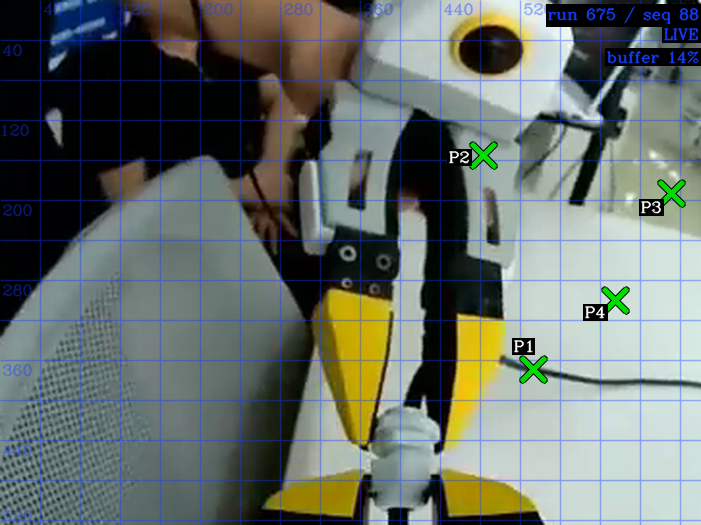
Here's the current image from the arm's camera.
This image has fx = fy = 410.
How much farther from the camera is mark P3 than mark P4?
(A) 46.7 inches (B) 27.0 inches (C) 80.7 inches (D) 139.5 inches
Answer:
C
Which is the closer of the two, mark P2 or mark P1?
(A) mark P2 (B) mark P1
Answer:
A
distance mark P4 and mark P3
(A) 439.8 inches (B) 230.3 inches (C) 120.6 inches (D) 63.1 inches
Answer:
C
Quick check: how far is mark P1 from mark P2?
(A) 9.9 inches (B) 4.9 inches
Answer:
A
